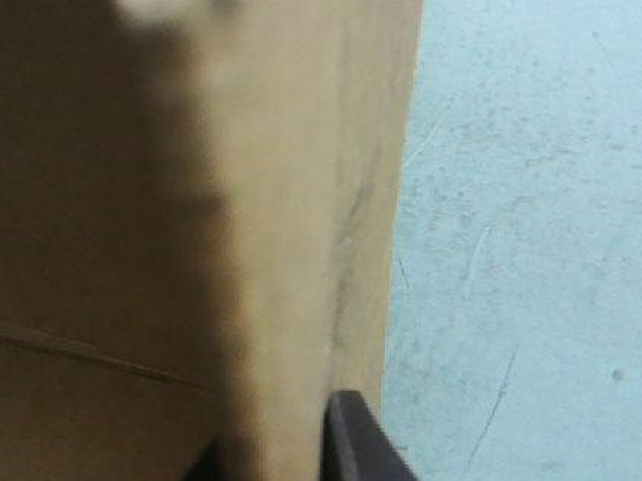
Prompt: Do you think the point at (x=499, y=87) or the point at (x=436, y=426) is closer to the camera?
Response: the point at (x=436, y=426)

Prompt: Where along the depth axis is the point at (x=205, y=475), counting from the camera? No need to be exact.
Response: approx. 3 inches

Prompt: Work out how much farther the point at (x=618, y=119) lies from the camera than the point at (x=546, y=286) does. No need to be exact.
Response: approx. 2 inches

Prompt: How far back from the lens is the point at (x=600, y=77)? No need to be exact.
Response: approx. 13 inches

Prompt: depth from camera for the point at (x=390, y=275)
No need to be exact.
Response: approx. 10 inches

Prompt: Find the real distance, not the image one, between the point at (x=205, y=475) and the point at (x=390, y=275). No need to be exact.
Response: approx. 7 inches

